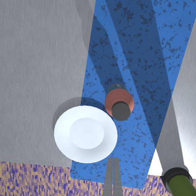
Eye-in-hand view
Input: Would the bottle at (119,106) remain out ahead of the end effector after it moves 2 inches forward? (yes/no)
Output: Yes.
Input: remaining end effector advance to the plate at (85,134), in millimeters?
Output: Around 253 millimeters.
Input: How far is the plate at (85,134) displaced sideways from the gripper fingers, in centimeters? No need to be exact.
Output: 8 centimeters to the left.
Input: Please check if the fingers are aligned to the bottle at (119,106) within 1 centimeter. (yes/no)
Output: No.
